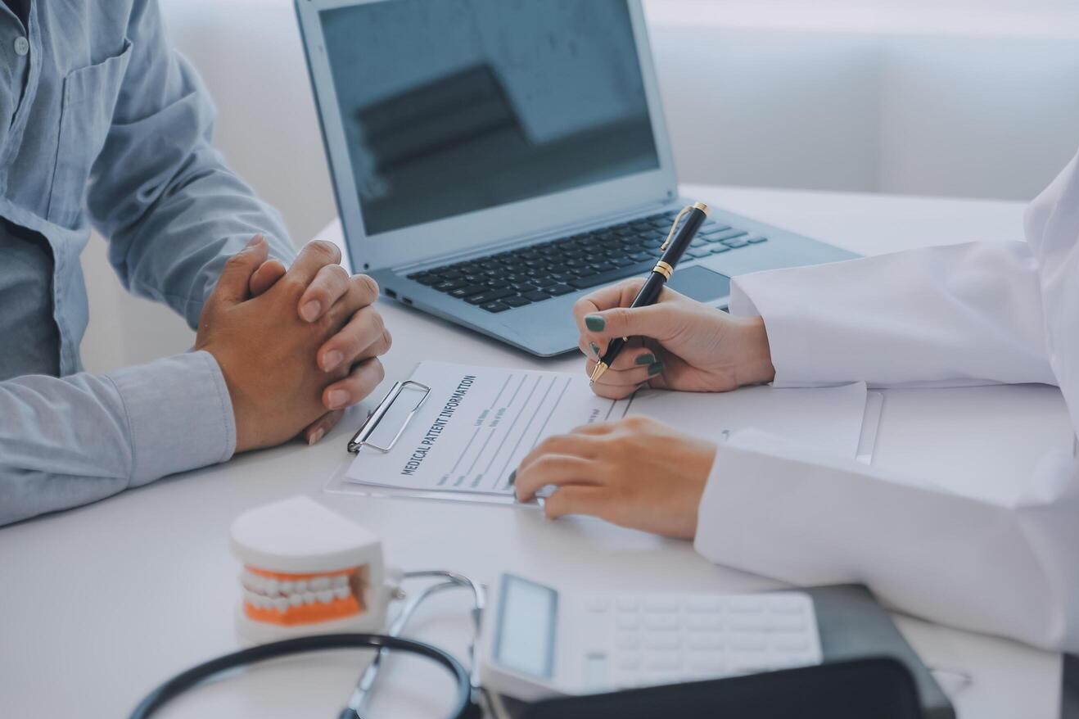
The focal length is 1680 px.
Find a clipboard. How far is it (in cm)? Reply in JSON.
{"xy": [388, 440], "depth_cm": 93.4}
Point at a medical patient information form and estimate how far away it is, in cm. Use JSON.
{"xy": [565, 402], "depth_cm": 97.1}
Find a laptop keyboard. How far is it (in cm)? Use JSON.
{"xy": [571, 263], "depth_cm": 115.3}
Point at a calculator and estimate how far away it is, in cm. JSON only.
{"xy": [635, 636], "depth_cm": 73.9}
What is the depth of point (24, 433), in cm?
85.8
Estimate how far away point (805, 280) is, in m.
1.03
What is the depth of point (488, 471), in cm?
89.8
